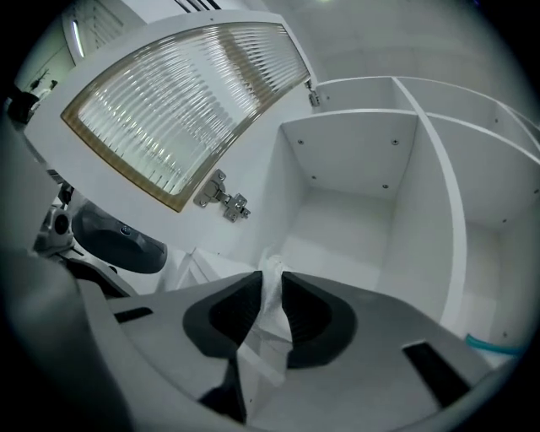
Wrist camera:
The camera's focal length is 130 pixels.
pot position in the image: not found
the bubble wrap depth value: bubble wrap not visible
